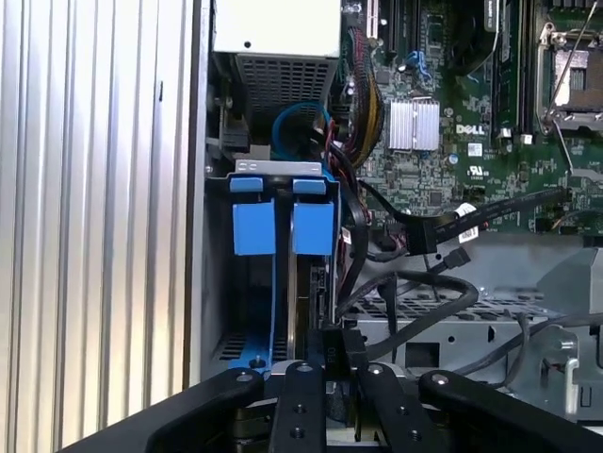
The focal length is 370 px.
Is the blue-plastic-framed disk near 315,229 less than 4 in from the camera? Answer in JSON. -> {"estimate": false}
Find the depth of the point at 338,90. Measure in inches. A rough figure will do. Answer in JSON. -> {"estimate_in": 13}
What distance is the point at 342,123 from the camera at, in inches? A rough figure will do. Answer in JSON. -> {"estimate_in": 12}
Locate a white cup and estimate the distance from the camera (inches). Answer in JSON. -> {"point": null, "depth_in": null}
